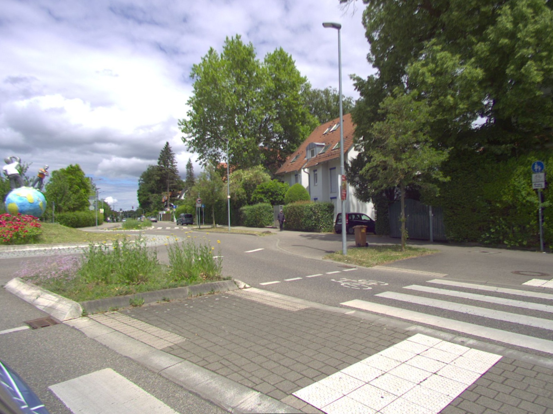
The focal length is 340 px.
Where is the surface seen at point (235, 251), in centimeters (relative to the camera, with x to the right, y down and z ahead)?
(-167, 177, 1412)

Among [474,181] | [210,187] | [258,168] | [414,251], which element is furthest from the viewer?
[258,168]

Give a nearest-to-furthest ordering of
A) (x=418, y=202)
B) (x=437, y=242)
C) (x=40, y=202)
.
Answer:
(x=437, y=242) → (x=418, y=202) → (x=40, y=202)

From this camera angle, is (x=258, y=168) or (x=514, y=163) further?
(x=258, y=168)

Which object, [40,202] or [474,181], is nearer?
[474,181]

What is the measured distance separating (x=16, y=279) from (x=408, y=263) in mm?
9632

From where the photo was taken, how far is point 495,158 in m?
14.5

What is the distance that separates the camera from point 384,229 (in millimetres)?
19202

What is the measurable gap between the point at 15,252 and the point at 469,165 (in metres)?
19.5

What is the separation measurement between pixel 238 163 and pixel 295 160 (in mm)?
13034

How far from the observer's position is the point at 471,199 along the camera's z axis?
14296 millimetres

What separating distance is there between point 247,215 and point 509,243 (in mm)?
26138

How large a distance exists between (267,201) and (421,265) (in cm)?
2630

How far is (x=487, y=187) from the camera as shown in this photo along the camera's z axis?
45.0ft

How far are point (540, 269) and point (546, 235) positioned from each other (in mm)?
4636

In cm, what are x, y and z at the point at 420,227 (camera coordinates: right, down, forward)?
(727, 103, 1722)

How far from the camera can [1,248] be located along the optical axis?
47.4ft

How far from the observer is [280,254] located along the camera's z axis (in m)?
12.9

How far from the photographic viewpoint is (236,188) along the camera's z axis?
38636mm

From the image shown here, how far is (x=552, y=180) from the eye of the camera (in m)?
11.9

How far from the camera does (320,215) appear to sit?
2499 cm

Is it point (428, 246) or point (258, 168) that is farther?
point (258, 168)

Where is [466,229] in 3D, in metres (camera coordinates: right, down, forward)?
(8.22, 0.96, 14.73)
